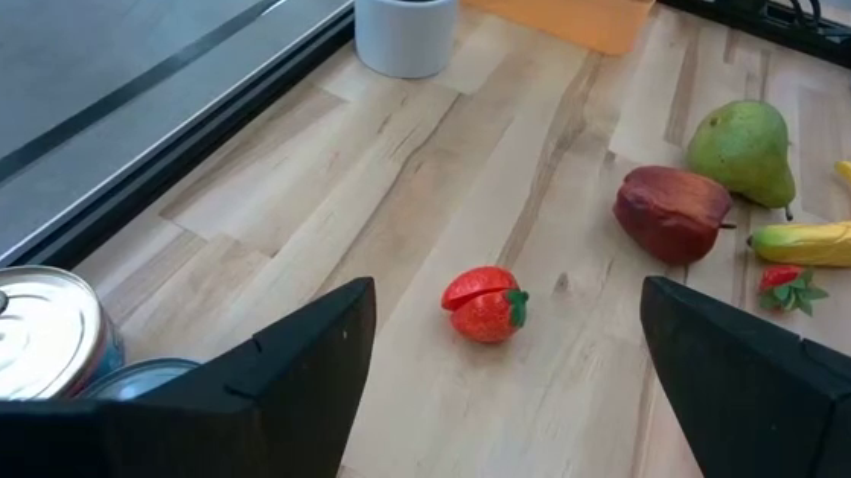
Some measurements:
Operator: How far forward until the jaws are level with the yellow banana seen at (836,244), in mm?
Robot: It's 242 mm.
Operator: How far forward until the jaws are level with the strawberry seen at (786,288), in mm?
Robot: It's 203 mm.
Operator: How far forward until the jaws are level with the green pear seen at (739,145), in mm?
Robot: It's 285 mm.
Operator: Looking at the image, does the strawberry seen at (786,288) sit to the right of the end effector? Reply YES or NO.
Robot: YES.
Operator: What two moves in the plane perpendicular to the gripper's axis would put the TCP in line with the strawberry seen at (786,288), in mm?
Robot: To line the gripper up with the strawberry seen at (786,288) in its own frame, it should move 210 mm to the right and 112 mm down.
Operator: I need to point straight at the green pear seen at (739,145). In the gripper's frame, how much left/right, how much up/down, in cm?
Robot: The alignment correction needed for the green pear seen at (739,145) in the gripper's frame is 20.3 cm to the right and 3.0 cm down.
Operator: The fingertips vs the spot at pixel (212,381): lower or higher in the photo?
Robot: The fingertips are higher in the photo.
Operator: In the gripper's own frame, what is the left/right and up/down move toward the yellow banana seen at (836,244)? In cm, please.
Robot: The gripper should go 26.8 cm to the right and 9.6 cm down.
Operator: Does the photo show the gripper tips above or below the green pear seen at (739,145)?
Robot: The gripper tips appear below the green pear seen at (739,145) in the photo.
